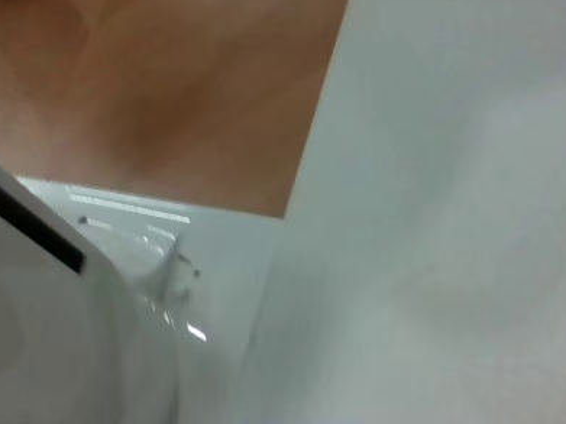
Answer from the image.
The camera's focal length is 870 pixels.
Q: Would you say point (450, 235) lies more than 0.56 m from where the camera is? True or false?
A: False
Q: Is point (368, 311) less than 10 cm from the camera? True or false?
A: False
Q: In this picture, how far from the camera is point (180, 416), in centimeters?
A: Maybe 70 cm.
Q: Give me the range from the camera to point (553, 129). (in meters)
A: It's roughly 0.28 m from the lens.
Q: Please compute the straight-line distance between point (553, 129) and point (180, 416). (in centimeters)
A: Just about 49 cm.
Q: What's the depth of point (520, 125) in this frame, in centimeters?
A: 28 cm or so.
